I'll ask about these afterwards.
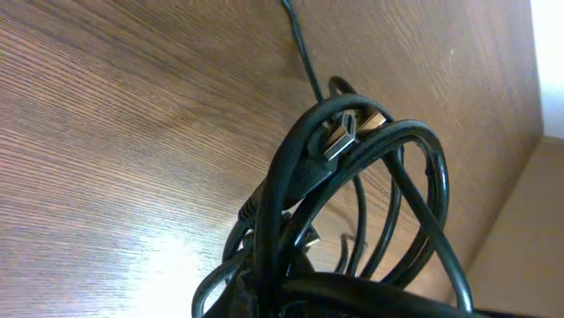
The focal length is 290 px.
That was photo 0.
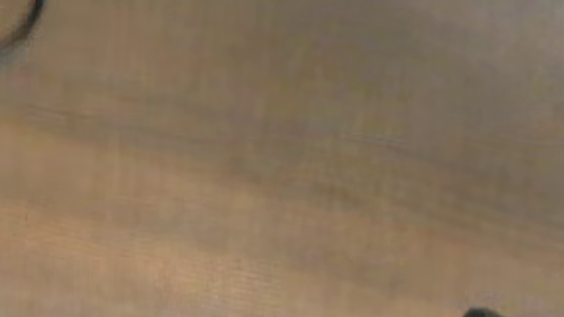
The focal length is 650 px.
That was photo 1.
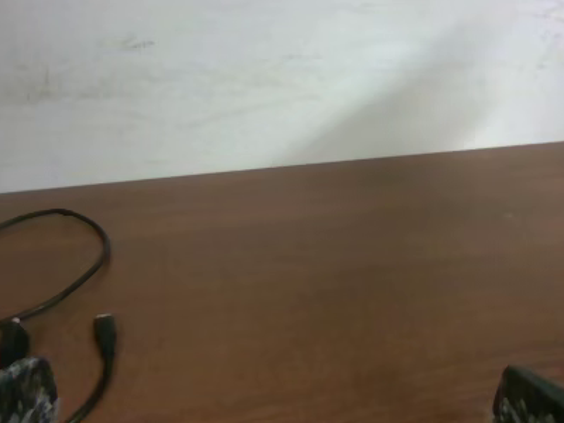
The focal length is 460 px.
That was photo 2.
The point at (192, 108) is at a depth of 22.8 inches.
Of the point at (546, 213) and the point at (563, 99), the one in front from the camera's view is the point at (546, 213).
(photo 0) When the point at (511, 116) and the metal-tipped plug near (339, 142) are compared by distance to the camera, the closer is the metal-tipped plug near (339, 142).
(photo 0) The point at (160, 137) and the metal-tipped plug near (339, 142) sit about 5.4 inches from each other.
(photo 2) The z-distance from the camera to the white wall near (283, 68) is 22.7 inches.
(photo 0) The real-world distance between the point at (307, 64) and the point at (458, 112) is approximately 13.1 inches.
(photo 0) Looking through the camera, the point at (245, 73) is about 8.4 inches away.
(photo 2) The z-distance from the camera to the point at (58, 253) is 18.1 inches.
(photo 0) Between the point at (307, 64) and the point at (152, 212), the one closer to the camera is the point at (152, 212).
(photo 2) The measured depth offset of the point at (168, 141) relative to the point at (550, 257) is 6.5 inches.
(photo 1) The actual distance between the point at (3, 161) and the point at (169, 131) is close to 4.3 inches.
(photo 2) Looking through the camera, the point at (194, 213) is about 20.7 inches away.
